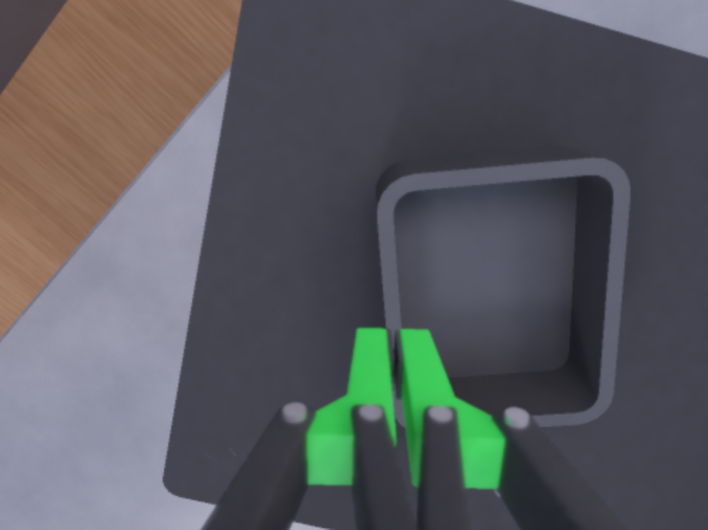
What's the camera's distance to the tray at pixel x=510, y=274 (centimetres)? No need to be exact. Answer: 27 cm.
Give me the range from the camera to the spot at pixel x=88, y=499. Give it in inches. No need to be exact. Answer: 13 in.
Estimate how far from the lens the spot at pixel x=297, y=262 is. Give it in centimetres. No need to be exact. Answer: 28 cm.
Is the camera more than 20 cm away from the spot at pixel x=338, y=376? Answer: Yep.
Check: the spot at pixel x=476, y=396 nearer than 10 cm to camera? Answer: Nope.
